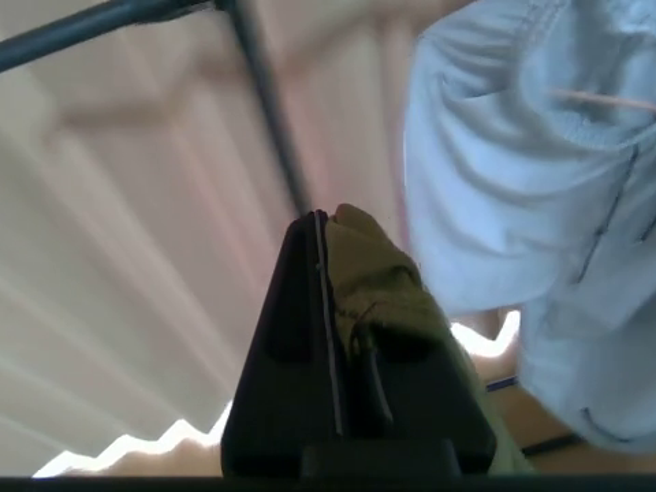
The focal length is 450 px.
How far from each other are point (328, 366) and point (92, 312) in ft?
2.740

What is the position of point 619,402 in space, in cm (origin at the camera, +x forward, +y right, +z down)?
(73.1, 45.2, 24.4)

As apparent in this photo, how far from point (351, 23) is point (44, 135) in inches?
15.72

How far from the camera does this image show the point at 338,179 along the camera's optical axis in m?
0.728

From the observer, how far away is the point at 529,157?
1.774 feet

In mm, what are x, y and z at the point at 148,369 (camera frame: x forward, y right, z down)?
(977, -403, 275)

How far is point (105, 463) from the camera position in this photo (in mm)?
1240

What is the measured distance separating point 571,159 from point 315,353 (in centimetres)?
50.7

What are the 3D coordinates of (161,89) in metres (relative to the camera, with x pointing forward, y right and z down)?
(0.570, -0.217, -0.205)

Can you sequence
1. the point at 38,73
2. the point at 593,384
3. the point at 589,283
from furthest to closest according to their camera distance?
the point at 593,384
the point at 589,283
the point at 38,73

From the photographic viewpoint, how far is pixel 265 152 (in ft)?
2.114

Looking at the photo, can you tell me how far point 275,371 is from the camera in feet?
0.282

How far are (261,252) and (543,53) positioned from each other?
20.29 inches

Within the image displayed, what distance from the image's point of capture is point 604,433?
0.802 m

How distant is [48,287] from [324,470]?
2.601ft

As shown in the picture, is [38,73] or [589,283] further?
[589,283]

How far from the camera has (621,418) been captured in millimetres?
749

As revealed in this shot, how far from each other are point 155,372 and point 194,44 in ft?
2.461

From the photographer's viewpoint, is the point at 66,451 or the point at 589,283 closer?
the point at 589,283

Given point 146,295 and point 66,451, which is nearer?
point 146,295

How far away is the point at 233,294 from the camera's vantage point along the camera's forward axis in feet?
2.888

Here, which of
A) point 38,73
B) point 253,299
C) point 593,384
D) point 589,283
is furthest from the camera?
point 253,299

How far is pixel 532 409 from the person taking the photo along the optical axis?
1.115 meters
